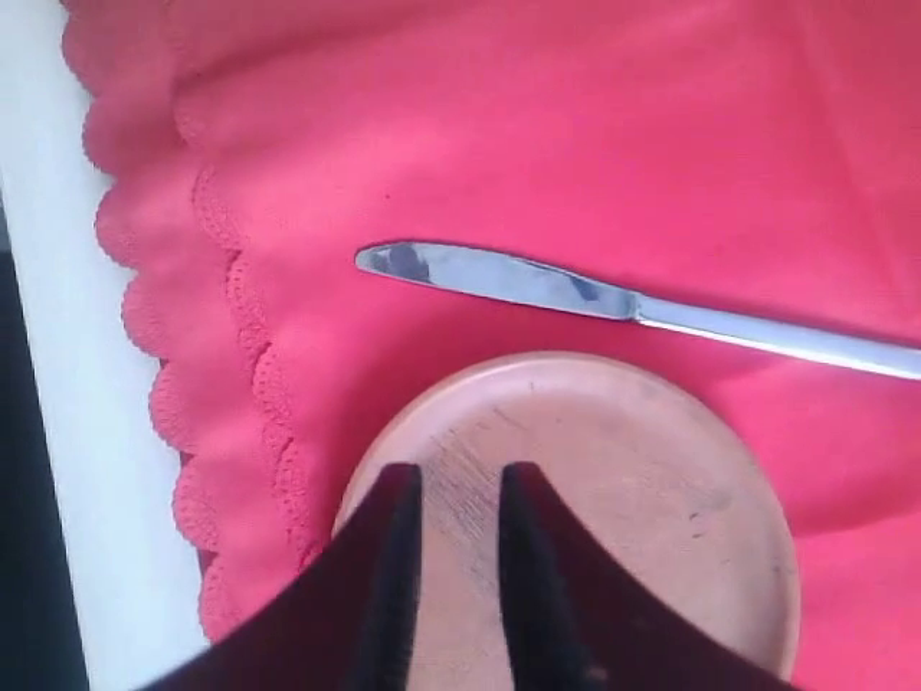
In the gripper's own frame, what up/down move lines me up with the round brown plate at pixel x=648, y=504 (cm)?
6.2 down
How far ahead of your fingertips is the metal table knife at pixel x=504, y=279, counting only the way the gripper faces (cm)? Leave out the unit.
14.4
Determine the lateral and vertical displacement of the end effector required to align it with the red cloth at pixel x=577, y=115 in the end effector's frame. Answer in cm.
4.6 to the right, 5.1 up
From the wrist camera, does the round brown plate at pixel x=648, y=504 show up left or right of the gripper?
right
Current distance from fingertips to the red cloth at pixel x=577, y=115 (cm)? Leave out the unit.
18.9
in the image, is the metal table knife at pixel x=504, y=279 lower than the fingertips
no
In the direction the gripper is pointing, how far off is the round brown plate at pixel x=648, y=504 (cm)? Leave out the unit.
9.1
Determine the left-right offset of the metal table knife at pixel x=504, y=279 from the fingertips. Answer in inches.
0.7 to the right
